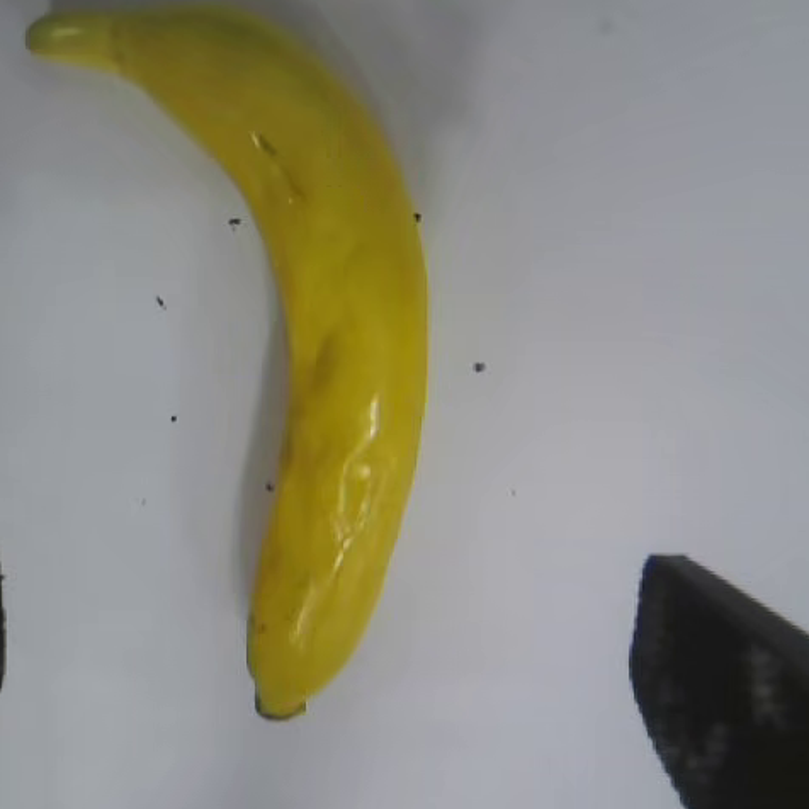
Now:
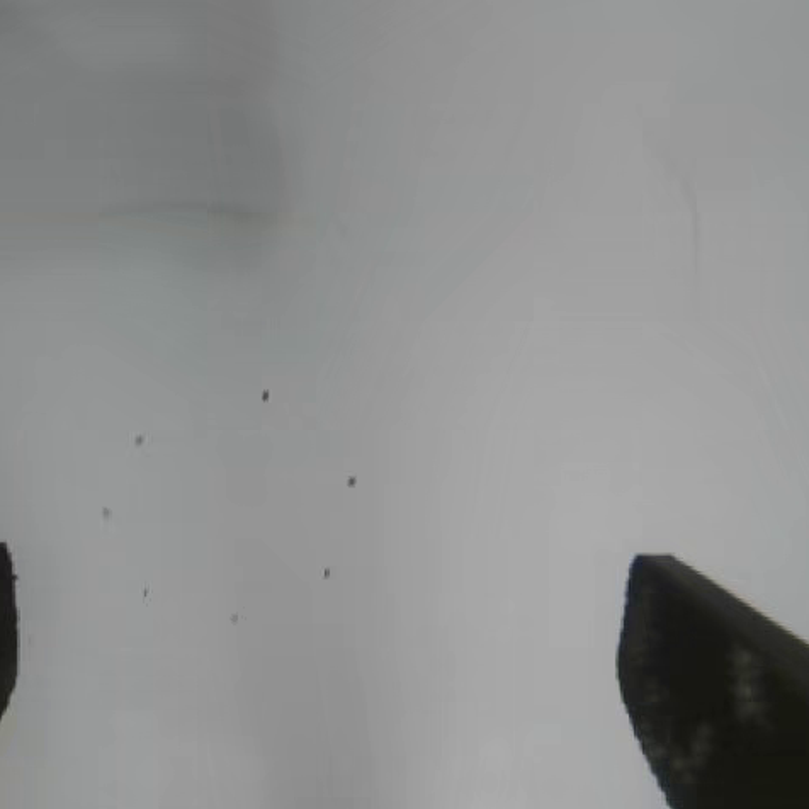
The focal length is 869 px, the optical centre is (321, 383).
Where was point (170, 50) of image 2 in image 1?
out of view
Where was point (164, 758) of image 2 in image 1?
[94, 665]
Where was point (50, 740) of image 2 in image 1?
out of view
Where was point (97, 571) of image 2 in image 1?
[85, 425]
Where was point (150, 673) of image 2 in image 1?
[110, 565]
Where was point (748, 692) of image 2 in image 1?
on the gripper
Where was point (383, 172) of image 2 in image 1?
[634, 37]
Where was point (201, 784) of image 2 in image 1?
[129, 706]
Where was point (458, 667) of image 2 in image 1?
[477, 671]
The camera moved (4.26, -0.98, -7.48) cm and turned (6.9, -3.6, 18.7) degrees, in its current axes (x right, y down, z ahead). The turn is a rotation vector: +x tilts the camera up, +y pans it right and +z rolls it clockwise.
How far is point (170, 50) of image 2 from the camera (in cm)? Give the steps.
Match in image 1: out of view, so can't triangulate
Depth ≈ 29.5 cm
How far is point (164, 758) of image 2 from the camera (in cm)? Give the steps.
Match in image 1: (94, 665)
Lens distortion: small
Corrected for the turn = (94, 665) rotated by (-6.9, 3.6, -18.7) degrees = (264, 833)
Shift in x = 264 − 164 = 100 px
Pixels from centre = 264 − 321 = -57 px
Depth = (focal length × move right − pixels from centre × move ahead) ÷ shift = (869 × 4.26 − (-57) × (-7.48)) ÷ 100 = (3701.94 − 426.36) ÷ 100 = 3275.58 ÷ 100 = 32.8 cm
